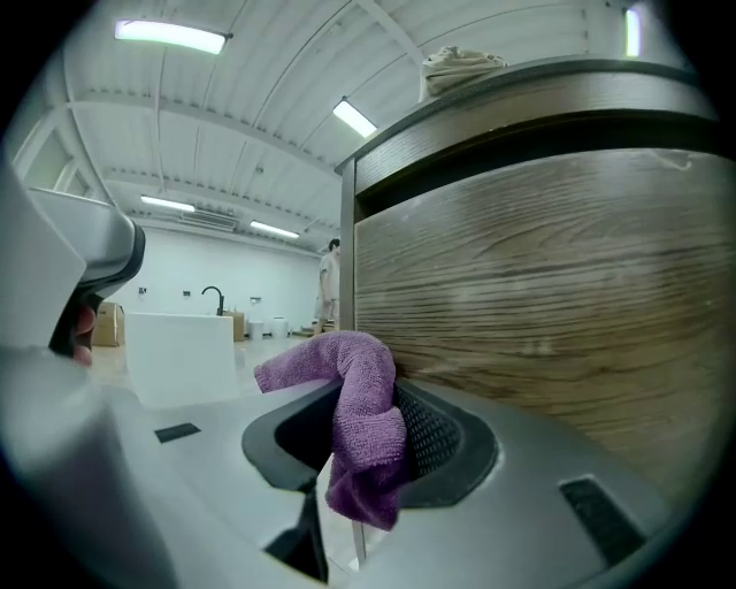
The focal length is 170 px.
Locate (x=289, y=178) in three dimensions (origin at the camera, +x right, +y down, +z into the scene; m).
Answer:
(-1.379, -2.006, 2.540)

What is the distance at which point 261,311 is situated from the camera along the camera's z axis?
4295 mm

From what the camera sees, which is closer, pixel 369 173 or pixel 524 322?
pixel 524 322

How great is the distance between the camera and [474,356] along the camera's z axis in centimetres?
7.9

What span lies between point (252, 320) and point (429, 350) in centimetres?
511.8

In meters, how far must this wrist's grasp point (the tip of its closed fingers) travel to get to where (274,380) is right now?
0.061

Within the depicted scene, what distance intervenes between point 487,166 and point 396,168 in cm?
6.8

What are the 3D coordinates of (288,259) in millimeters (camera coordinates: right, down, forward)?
(-2397, -1051, 4848)

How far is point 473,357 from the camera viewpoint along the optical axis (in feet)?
0.260

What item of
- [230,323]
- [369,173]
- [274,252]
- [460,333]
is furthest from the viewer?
[274,252]

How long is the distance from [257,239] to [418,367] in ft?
16.855

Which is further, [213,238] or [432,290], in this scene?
[213,238]

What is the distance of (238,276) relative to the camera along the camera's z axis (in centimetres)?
388.4

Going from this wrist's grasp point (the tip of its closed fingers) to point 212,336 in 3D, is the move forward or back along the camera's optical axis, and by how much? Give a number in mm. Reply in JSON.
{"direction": "forward", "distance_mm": 811}

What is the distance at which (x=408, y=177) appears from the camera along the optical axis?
0.121m

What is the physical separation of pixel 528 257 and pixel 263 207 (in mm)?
4217

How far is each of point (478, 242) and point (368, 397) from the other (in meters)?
0.099

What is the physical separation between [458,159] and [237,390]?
1705 millimetres

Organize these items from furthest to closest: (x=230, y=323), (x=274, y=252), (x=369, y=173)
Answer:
(x=274, y=252)
(x=230, y=323)
(x=369, y=173)

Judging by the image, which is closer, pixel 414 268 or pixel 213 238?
pixel 414 268

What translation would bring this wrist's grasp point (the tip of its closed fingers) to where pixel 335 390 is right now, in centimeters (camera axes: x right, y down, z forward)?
(-1.1, -0.1, -2.0)

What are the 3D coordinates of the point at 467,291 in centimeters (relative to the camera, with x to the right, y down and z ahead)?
(5.1, -0.2, 8.4)

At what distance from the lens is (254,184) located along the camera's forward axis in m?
2.505

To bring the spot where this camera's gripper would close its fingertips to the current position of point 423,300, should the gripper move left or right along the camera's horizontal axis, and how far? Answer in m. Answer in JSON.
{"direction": "right", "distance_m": 0.039}

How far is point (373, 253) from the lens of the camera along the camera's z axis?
0.129 meters

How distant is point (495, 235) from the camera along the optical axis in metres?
0.076

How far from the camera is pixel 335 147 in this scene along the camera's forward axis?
6.639ft
